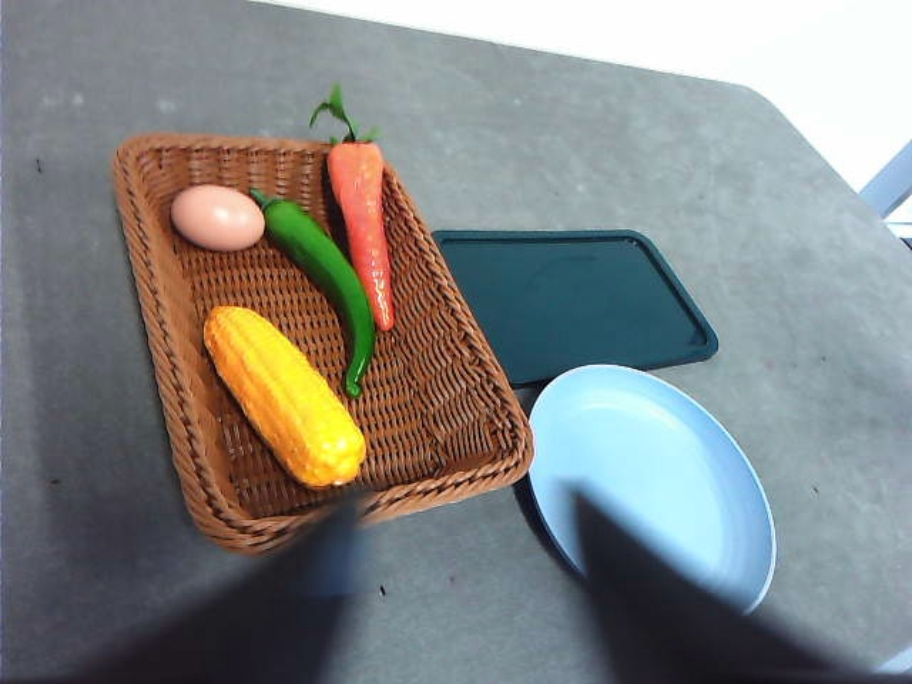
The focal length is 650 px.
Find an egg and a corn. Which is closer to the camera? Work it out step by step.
Egg: at (220, 220), depth ≈ 43.6 cm
Corn: at (282, 395), depth ≈ 35.5 cm
Comparison: 35.5 < 43.6
Answer: corn
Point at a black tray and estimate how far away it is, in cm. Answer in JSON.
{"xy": [570, 299], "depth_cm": 59.0}
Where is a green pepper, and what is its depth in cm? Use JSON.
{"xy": [327, 274], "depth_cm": 45.2}
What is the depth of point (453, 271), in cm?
55.5
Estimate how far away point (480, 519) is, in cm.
42.2
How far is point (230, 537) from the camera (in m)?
0.29
